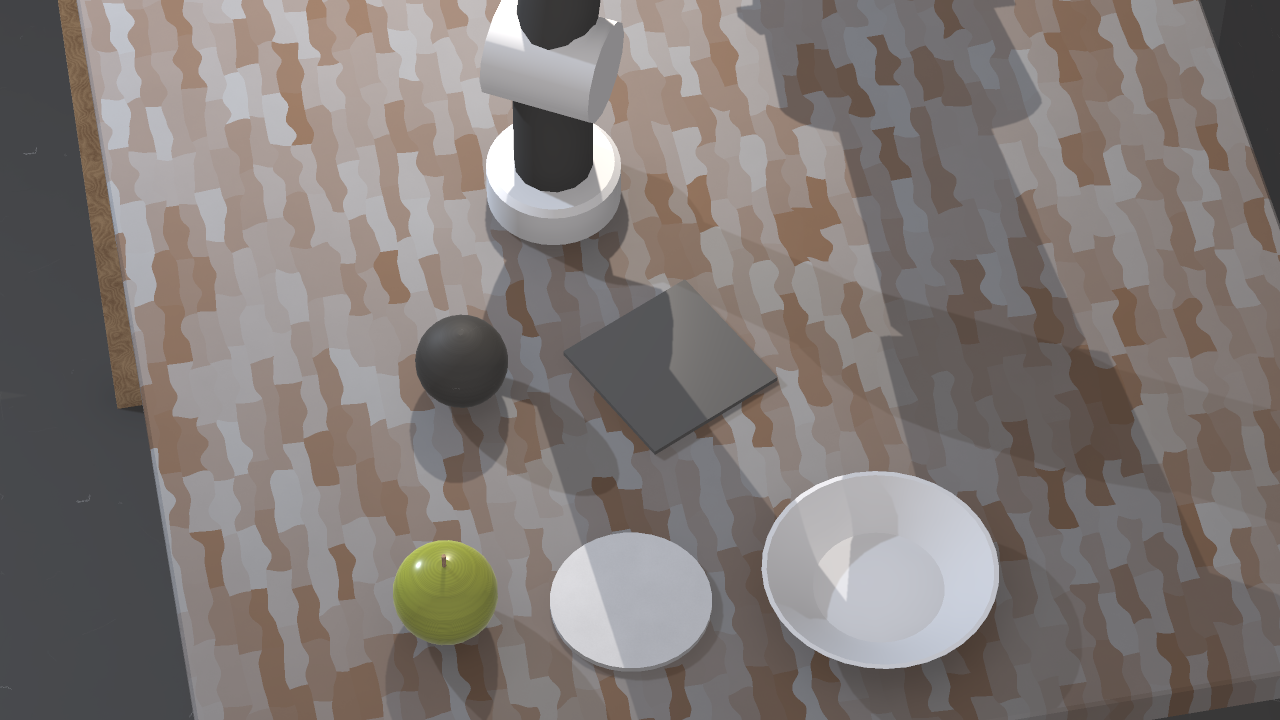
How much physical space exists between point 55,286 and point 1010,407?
1178 millimetres

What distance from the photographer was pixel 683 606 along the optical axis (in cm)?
272.2

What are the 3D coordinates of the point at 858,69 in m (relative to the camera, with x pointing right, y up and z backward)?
(0.142, 0.188, -2.975)

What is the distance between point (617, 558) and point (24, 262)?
115.5cm

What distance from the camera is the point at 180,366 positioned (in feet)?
9.283

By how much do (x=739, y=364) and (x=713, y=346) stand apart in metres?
0.021

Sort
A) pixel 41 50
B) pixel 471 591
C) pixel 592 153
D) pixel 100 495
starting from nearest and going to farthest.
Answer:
1. pixel 471 591
2. pixel 592 153
3. pixel 100 495
4. pixel 41 50

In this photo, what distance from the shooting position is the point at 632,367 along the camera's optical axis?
2.827m

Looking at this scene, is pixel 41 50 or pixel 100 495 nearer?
pixel 100 495

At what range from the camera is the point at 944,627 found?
8.883 ft

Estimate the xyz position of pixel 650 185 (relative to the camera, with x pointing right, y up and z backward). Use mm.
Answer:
(7, 111, -2917)

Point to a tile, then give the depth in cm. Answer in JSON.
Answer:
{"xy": [670, 366], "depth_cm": 282.7}

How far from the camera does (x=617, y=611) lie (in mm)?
2720

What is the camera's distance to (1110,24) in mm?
2999

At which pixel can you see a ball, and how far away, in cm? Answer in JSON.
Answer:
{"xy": [461, 361], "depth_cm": 277.0}

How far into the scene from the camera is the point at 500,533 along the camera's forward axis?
275.7 centimetres

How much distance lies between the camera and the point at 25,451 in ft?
11.994

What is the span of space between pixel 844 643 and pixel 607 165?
1.209ft

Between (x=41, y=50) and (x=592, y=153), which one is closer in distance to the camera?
(x=592, y=153)
